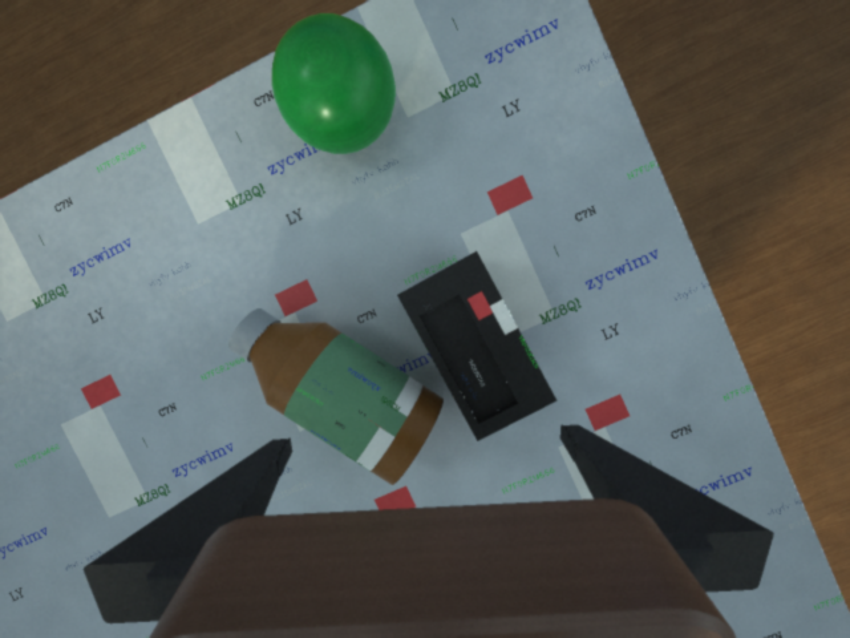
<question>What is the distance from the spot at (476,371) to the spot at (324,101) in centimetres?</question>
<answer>~16 cm</answer>
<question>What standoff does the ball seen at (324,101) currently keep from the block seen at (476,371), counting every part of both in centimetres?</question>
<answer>~8 cm</answer>
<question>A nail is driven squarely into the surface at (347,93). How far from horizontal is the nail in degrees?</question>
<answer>~53 degrees</answer>
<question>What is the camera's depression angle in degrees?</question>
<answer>~85 degrees</answer>
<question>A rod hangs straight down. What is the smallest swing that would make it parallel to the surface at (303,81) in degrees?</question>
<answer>~66 degrees</answer>
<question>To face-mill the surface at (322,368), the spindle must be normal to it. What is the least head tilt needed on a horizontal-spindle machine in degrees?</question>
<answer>~62 degrees</answer>
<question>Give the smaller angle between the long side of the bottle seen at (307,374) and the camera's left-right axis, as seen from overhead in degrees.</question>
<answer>~33 degrees</answer>
